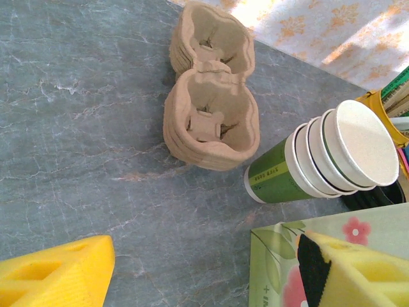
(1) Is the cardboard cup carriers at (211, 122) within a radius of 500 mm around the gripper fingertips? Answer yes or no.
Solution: Yes
